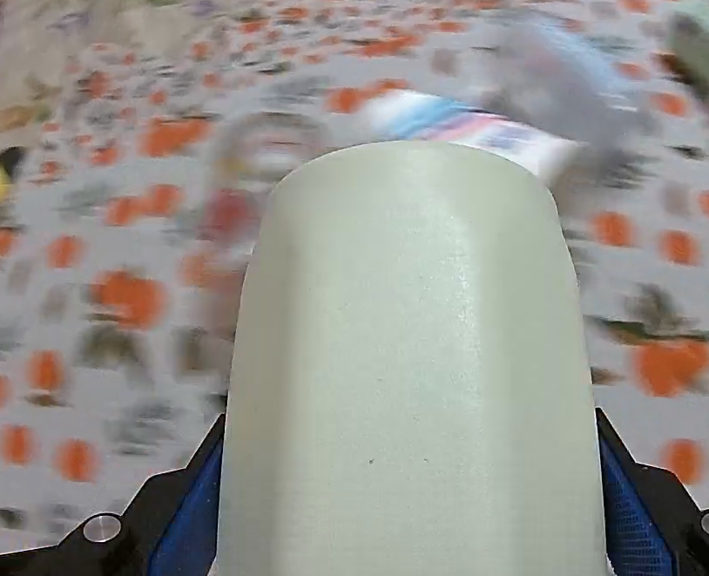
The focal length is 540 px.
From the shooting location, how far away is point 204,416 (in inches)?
8.95

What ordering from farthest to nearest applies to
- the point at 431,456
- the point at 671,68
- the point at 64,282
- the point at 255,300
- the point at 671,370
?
the point at 671,68 → the point at 64,282 → the point at 671,370 → the point at 255,300 → the point at 431,456

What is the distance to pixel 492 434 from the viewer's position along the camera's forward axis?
3.07 inches

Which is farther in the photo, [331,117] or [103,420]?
[331,117]

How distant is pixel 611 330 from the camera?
8.83 inches

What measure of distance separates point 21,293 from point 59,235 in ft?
0.132

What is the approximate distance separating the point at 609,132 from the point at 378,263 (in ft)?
0.621

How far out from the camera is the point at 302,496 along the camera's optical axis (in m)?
0.076

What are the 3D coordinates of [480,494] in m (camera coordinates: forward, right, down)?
(0.074, 0.018, 0.031)

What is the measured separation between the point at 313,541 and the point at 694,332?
223 mm

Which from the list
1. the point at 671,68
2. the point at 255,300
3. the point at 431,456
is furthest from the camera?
the point at 671,68

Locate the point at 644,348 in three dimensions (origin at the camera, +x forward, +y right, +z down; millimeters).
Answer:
(219, 132, 28)

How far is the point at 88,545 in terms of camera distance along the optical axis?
70mm

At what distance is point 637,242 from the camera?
0.241 meters

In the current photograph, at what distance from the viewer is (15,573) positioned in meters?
0.066

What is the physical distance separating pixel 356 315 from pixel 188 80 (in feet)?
2.274

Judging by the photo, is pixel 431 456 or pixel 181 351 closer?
pixel 431 456

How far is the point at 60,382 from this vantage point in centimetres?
24.0

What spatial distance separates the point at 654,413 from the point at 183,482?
202mm

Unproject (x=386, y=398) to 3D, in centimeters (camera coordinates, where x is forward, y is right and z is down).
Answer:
(7.9, 0.5, 1.7)

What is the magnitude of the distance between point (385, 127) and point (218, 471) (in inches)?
6.50

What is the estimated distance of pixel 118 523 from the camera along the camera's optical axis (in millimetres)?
76

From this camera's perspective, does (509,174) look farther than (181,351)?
No
